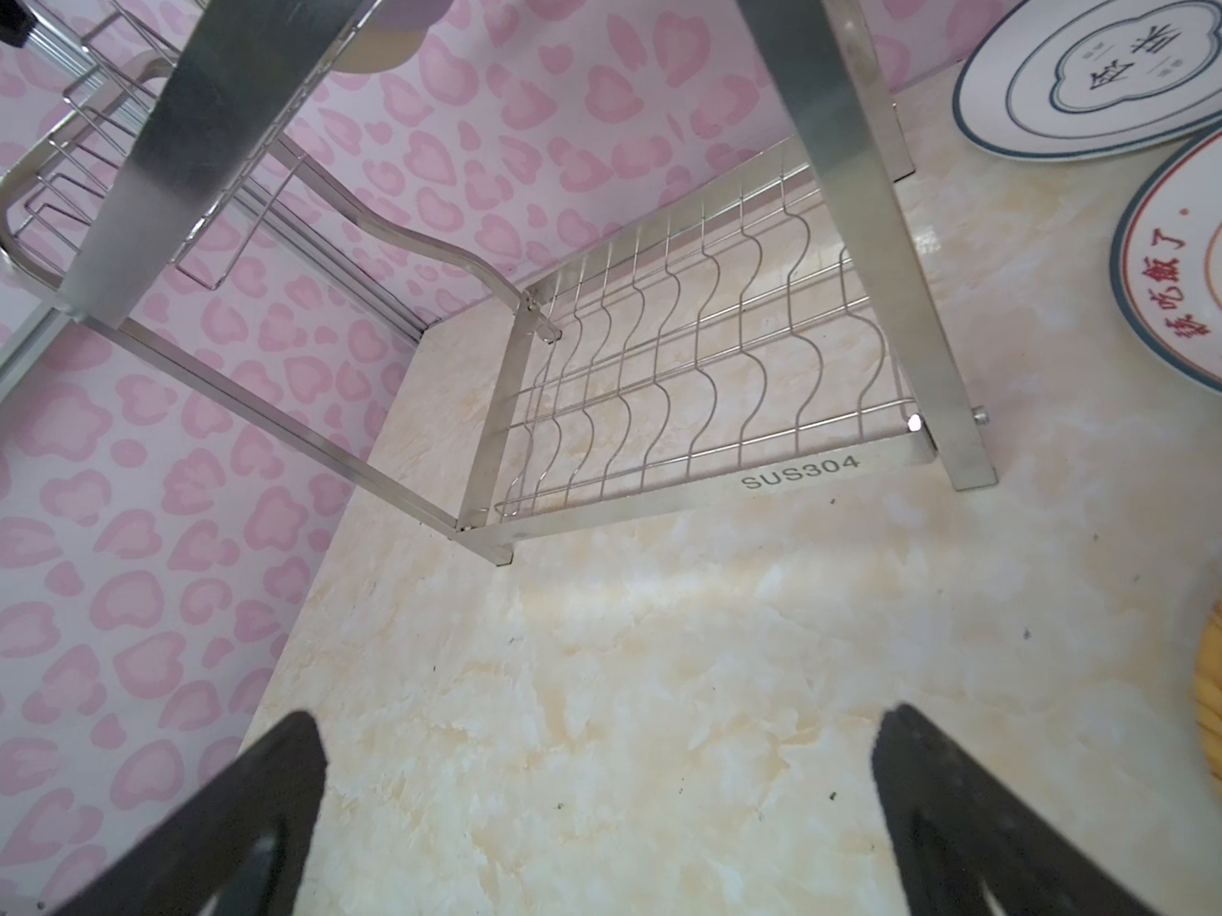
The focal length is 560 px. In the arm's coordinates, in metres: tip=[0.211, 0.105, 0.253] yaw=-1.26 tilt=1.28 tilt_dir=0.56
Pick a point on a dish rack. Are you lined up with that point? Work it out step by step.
Dish rack: at (883, 223)
Where the gripper would land if lowered vertically: (950, 861)
Gap right in the picture ≈ 0.081 m, ignoring height (the point only appears left of the landing spot because of the viewpoint)
Gap up in the picture ≈ 0.153 m
Picture right, in the arm's axes = (cos(yaw), sin(yaw)) = (cos(-1.26), sin(-1.26)) = (0.306, -0.952)
Picture up, in the arm's axes = (-sin(yaw), cos(yaw)) = (0.952, 0.306)
Move = gap right * picture right + gap up * picture up = 0.081 * (0.306, -0.952) + 0.153 * (0.952, 0.306) = (0.170, -0.030) m
Target = tip + move = (0.211, 0.105) + (0.170, -0.030) = (0.381, 0.075) m
Distance to move = sqrt(0.170^2 + (-0.030)^2) = 0.173 m
Lined up (within 0.02 m)? 0.173 >= 0.02, so no
